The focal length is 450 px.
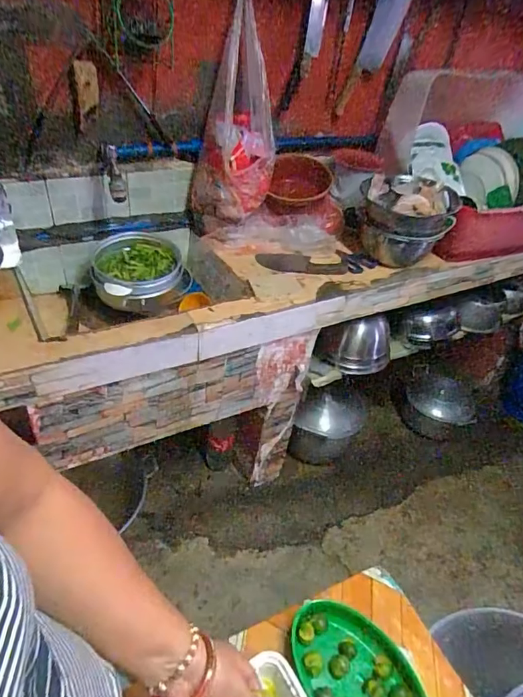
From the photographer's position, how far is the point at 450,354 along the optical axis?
1.884m

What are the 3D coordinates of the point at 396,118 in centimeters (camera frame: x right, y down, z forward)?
(41.4, -70.7, 140.6)

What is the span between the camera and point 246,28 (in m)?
1.147

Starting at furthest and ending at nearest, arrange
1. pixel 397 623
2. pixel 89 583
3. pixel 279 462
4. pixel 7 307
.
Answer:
pixel 279 462
pixel 7 307
pixel 397 623
pixel 89 583

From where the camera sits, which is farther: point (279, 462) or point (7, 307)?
point (279, 462)

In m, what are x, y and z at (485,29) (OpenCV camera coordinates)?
(0.804, -1.143, 1.646)

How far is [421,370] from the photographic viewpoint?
1858mm

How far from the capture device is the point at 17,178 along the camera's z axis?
1.094 metres

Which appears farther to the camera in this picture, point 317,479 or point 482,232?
point 317,479

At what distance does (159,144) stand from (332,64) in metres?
0.643

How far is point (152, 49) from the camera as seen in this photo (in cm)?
107.7

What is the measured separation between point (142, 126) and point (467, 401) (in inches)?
61.45

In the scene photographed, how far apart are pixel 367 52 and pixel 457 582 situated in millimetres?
1716

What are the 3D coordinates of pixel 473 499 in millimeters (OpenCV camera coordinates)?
(796, 566, 1705)

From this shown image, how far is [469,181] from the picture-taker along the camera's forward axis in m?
1.522

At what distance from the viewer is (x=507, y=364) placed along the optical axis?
1960 mm

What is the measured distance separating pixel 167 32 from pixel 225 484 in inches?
51.64

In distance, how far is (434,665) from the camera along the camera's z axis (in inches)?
23.51

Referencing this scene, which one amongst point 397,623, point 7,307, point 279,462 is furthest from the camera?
point 279,462

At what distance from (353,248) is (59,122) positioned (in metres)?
0.812

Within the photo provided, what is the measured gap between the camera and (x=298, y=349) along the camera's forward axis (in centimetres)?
123.6

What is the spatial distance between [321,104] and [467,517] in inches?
59.71

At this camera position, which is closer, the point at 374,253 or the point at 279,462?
the point at 374,253
